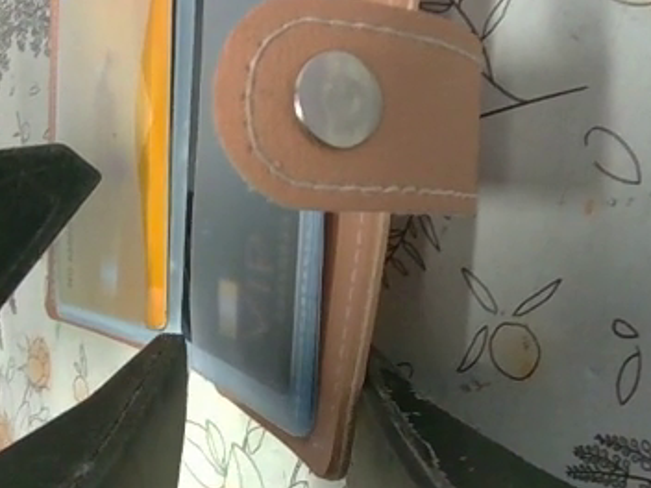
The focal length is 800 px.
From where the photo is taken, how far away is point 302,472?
0.545 ft

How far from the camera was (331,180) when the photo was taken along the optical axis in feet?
0.329

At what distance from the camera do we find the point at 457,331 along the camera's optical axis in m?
0.138

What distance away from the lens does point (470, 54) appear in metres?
0.108

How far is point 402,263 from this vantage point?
146 millimetres

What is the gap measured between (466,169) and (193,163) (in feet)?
0.215

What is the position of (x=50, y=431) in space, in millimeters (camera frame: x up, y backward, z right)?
(-23, -93, -33)

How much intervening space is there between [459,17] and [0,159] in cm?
9.8

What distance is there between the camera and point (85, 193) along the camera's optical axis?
0.176 m

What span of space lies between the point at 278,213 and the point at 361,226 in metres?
0.017

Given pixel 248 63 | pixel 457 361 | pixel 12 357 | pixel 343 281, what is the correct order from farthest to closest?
pixel 12 357
pixel 457 361
pixel 343 281
pixel 248 63

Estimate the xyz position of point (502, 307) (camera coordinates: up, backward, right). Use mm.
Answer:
(-10, -131, 28)

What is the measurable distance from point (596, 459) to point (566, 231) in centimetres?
3.4

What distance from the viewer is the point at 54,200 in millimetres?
171

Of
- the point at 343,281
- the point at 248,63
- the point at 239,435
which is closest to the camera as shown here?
the point at 248,63

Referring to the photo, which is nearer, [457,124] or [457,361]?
[457,124]

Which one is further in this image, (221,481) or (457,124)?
(221,481)

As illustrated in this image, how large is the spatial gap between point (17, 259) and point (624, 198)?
12.0 centimetres

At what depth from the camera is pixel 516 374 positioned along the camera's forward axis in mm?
129

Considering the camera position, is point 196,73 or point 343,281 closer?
point 343,281

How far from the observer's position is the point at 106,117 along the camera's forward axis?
19.6cm

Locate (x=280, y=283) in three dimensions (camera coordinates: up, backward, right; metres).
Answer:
(-0.006, -0.128, -0.007)

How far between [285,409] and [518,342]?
3.8 centimetres
